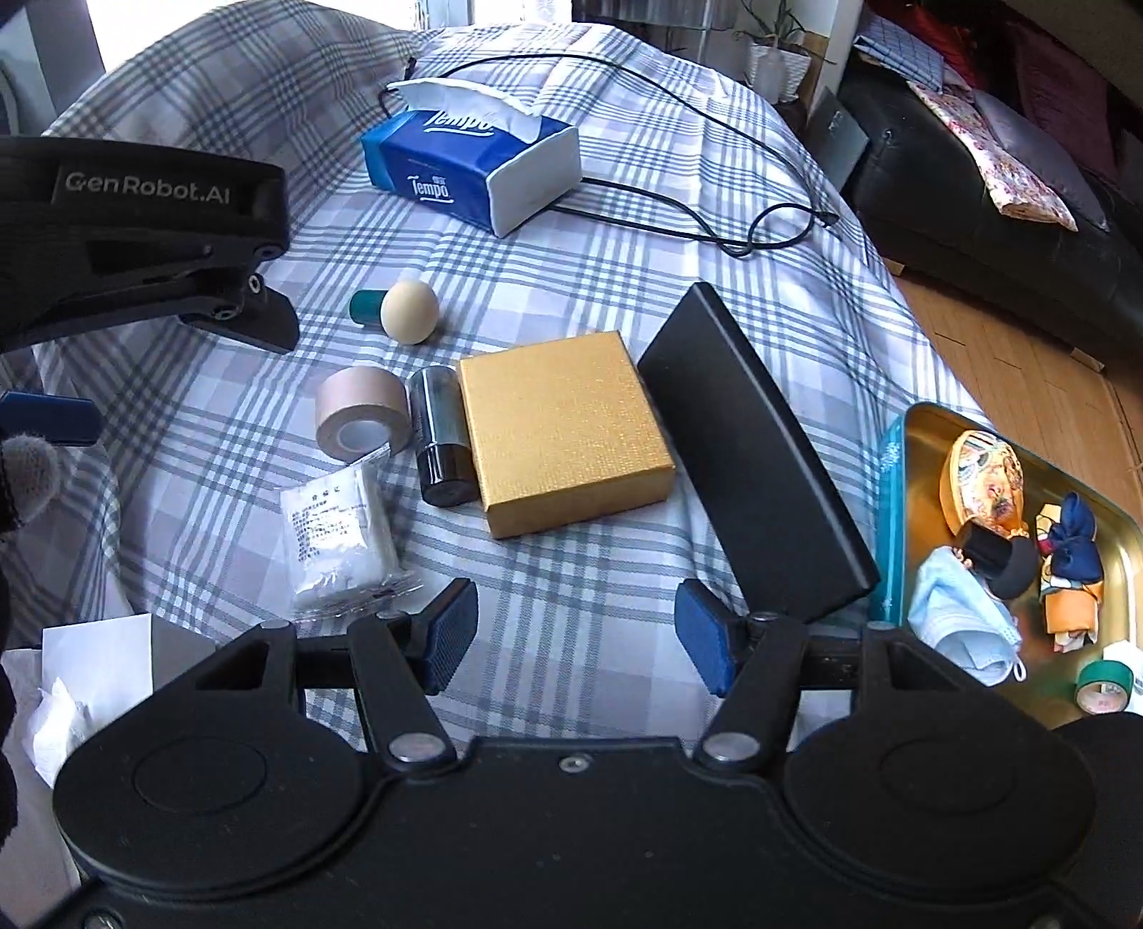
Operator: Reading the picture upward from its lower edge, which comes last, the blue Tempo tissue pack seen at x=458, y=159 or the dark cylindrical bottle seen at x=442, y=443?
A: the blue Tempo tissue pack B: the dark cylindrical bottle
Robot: A
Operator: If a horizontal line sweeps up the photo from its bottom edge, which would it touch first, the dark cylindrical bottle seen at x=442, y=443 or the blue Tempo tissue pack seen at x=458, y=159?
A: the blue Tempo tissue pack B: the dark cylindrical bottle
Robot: B
